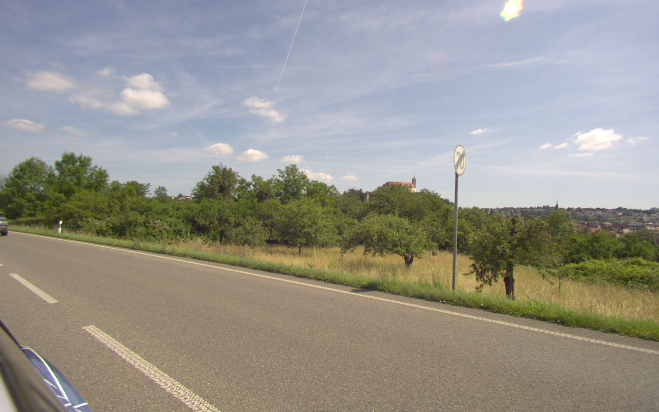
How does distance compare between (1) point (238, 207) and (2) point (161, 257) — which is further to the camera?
(1) point (238, 207)

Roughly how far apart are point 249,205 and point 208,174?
9.03 m

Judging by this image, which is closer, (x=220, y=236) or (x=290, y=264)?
(x=290, y=264)

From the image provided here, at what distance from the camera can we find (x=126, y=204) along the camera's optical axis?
35.8 metres

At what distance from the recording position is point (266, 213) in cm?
4074

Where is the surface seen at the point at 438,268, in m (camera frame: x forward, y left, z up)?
(26.22, -8.72, -4.72)

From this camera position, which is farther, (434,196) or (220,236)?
(434,196)

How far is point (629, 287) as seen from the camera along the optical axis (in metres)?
22.2

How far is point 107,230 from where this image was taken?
32.8 meters

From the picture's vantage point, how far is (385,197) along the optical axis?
68.9m

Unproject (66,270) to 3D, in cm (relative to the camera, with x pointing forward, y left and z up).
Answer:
(885, 666, -164)

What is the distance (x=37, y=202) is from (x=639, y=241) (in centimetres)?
9752

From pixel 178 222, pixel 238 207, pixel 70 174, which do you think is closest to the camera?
pixel 178 222

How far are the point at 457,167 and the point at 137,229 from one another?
33890 millimetres

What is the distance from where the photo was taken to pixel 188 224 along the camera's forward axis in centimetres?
3883

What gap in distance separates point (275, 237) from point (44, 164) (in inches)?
1975

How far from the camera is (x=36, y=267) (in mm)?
9172

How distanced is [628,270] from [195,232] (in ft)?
127

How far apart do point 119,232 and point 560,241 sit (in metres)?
34.9

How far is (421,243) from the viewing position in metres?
21.3

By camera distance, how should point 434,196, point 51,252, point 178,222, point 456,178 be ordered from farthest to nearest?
point 434,196 > point 178,222 > point 51,252 > point 456,178

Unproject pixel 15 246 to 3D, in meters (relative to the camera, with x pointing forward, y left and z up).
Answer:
(15.76, 14.20, -1.86)

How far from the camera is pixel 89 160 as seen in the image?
49671mm
